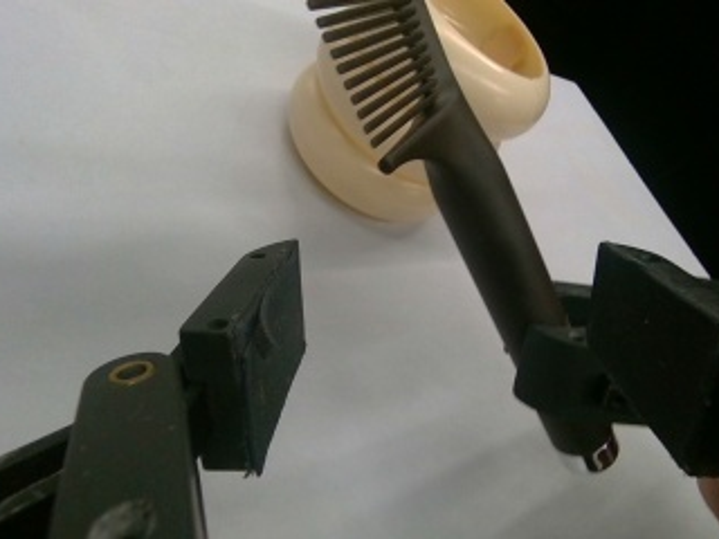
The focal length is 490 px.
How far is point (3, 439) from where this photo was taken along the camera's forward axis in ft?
0.449

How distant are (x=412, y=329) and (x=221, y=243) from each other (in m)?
0.095

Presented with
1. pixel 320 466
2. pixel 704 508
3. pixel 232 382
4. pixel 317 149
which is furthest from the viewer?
pixel 704 508

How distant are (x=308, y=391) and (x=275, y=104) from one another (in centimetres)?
15.9

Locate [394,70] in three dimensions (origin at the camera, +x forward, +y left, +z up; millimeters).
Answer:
(115, -8, 47)

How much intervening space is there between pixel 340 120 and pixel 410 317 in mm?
98

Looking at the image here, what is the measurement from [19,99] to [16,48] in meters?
0.028

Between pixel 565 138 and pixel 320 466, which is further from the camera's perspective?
pixel 565 138

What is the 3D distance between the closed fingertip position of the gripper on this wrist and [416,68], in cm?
5.0

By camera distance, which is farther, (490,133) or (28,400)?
(490,133)

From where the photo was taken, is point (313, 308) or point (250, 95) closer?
point (313, 308)

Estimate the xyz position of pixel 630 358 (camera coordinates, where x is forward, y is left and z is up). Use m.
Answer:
(0.084, -0.049, -0.016)

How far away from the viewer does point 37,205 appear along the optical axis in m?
0.174

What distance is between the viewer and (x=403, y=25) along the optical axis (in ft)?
0.370

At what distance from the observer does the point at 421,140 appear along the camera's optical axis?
113mm

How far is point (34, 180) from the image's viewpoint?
6.99 inches

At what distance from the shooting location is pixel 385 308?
0.760 ft

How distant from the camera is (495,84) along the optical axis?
0.626 feet

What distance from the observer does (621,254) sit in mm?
89

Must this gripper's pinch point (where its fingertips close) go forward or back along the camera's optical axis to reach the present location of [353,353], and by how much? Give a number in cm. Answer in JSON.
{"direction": "forward", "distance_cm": 9.9}

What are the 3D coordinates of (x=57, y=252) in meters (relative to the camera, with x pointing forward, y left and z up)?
(0.169, 0.100, 0.006)

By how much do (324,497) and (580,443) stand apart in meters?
0.089

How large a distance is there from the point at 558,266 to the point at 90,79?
295 mm

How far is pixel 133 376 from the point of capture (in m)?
0.074

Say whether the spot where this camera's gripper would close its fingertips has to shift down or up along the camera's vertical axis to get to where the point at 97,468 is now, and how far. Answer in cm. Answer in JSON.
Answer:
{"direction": "down", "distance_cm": 1.9}

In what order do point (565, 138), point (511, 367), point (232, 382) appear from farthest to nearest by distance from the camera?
point (565, 138) → point (511, 367) → point (232, 382)

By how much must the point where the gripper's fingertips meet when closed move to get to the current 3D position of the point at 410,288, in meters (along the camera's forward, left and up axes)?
(0.137, -0.007, -0.008)
